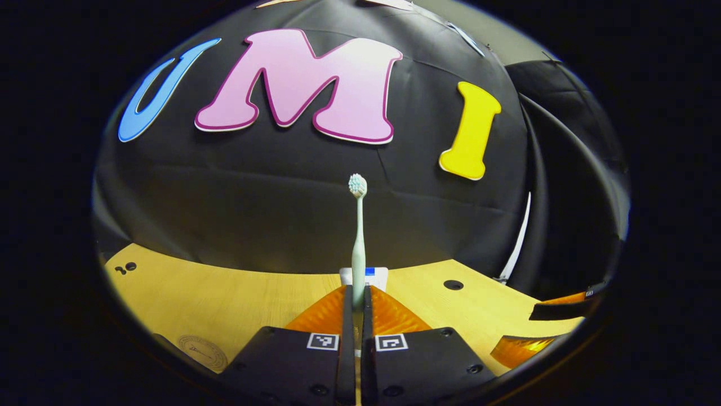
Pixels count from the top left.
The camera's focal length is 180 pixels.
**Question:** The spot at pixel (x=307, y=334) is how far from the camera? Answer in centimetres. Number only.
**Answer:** 5.8

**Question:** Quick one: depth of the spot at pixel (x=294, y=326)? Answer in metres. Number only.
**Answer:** 0.068

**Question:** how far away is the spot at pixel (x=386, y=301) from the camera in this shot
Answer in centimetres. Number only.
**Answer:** 10.2

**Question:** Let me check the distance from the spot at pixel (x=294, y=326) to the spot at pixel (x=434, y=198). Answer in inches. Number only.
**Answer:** 15.9

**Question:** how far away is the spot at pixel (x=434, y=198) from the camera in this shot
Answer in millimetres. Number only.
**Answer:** 402

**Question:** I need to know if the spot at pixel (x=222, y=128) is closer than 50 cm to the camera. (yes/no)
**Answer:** yes

